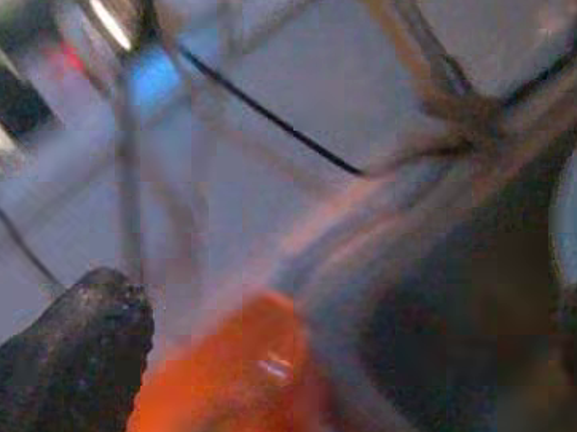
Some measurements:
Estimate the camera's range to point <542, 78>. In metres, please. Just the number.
0.614
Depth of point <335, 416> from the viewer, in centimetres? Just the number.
38.3
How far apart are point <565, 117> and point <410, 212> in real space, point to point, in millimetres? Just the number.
149
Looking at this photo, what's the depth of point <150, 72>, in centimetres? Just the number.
52.0
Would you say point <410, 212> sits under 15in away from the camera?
no
